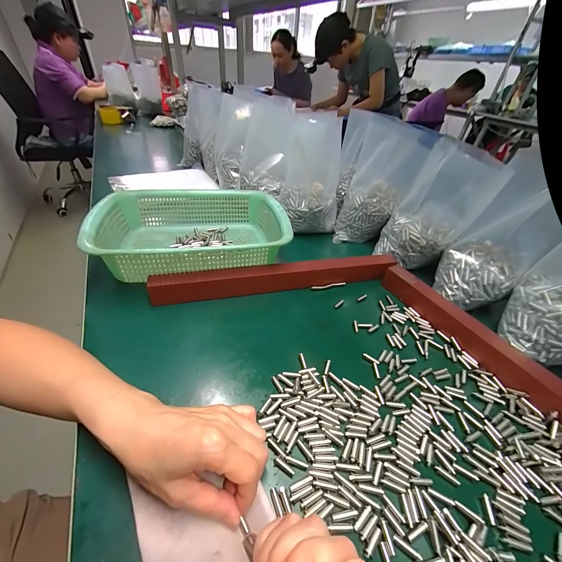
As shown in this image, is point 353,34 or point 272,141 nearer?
point 272,141

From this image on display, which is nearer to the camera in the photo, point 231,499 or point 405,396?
point 231,499

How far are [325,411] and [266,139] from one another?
21.69 inches

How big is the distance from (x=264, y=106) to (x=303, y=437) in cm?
59.9

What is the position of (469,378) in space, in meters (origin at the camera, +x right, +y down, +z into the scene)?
(0.231, 0.120, 0.318)

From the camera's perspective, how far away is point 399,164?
454mm

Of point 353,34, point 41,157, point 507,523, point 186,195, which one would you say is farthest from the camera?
point 41,157

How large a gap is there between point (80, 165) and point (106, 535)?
2.45 meters

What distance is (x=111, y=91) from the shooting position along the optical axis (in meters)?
1.31

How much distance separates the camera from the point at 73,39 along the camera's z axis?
1.49 meters

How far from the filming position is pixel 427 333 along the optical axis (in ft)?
1.21

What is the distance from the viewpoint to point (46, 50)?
1.43m

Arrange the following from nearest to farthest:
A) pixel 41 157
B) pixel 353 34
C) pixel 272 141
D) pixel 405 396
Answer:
pixel 405 396
pixel 272 141
pixel 353 34
pixel 41 157

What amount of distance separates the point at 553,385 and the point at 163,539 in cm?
41.1

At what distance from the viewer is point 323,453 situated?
240 millimetres

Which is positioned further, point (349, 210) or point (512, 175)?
point (349, 210)

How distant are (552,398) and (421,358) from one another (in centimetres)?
12.8

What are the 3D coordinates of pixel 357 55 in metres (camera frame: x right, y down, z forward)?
(0.390, -1.141, 1.311)

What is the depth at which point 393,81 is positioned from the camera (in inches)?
53.84

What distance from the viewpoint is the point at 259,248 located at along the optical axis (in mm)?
384

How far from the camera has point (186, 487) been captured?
188 mm

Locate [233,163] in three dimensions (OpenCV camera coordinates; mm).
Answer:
(-124, -305, 672)

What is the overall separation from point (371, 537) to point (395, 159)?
0.49 metres
